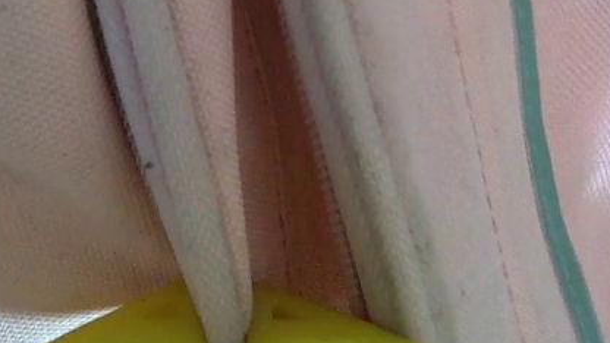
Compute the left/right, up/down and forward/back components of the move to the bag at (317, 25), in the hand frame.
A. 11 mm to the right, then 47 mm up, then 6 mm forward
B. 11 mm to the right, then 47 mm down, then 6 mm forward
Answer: A.
